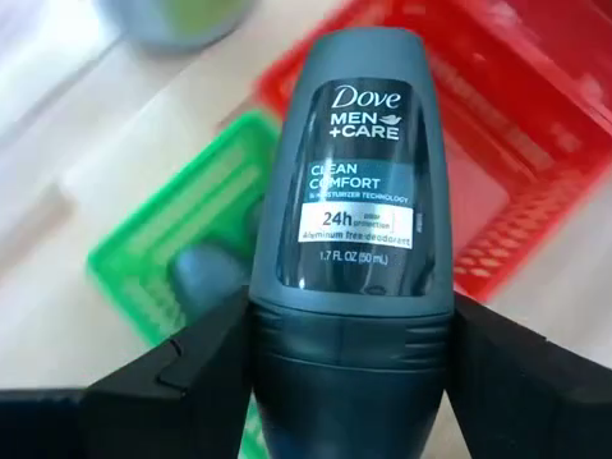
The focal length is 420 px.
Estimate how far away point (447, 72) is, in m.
0.254
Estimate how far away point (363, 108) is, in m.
0.092
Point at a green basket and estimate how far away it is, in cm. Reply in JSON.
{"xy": [198, 207], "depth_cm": 22.5}
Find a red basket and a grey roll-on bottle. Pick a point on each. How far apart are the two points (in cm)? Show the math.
Red basket: at (534, 138), depth ~ 24.0 cm
Grey roll-on bottle: at (351, 285), depth ~ 8.2 cm
Offset in the image plane ~ 14.1 cm
Depth offset = 24.0 - 8.2 = 15.8 cm
Total distance = sqrt(offset in the image plane**2 + depth offset**2) = sqrt(14.1**2 + 15.8**2) = 21.2 cm
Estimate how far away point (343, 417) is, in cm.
8.1
